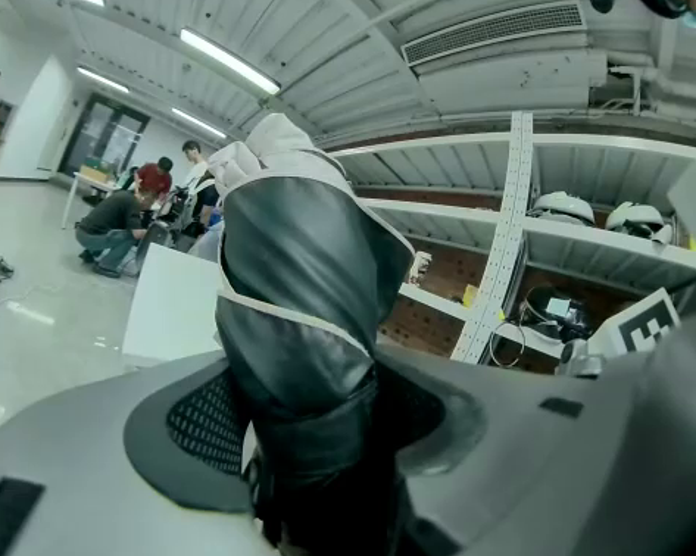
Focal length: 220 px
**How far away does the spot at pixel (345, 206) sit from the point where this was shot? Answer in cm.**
~9.4 cm

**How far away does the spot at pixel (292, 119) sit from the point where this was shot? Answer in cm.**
~268.2 cm

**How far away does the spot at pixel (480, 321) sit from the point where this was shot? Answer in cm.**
~85.9 cm

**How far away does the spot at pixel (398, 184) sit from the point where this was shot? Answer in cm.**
~192.4 cm

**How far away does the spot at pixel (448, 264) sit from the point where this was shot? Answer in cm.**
~162.8 cm

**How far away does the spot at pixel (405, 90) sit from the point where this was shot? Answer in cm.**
~180.7 cm

